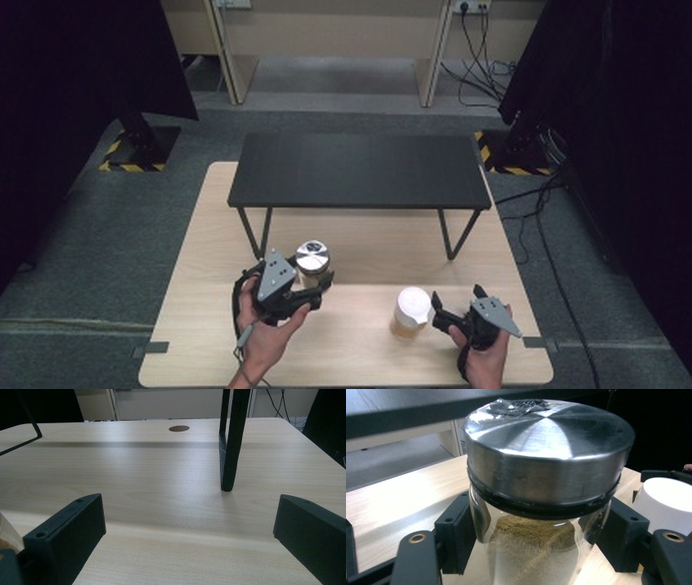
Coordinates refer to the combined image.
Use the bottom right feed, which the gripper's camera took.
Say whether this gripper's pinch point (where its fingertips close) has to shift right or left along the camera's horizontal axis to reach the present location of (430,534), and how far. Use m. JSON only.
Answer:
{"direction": "left", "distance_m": 0.043}

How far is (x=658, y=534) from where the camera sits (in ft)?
0.211

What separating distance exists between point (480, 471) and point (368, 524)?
409 mm

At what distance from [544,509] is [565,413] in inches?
1.61

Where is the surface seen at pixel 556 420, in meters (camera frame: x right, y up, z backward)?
(0.013, 0.024, -0.063)

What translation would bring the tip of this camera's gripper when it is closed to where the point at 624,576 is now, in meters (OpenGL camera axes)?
(0.146, -0.124, -0.146)

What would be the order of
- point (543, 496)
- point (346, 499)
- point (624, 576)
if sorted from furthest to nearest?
point (346, 499) → point (624, 576) → point (543, 496)

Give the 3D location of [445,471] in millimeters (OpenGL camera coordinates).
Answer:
(-207, 45, -495)

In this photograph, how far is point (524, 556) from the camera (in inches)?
2.56

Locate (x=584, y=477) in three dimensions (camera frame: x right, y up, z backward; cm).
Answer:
(1.8, 0.3, -4.8)

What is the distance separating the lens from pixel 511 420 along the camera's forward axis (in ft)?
0.205

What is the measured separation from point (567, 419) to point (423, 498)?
0.413m

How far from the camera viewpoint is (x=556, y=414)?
0.225 feet

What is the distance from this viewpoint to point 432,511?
0.370 meters

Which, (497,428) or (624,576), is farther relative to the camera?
(624,576)

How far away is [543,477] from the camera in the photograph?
4.7 centimetres

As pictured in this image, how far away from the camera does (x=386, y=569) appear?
6.0 centimetres

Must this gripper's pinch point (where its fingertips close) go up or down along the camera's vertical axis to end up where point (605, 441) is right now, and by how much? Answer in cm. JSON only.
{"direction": "up", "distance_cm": 2.1}

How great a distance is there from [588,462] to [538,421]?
2.6cm

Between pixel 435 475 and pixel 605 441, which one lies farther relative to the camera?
pixel 435 475

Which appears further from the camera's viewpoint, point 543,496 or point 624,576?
point 624,576

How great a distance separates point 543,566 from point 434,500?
1.260 feet

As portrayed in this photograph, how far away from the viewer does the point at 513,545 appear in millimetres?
64

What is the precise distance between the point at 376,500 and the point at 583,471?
19.14 inches

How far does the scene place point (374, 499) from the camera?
0.397 meters

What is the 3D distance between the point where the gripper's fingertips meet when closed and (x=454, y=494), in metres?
0.341

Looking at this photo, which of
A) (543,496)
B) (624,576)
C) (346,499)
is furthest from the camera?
(346,499)
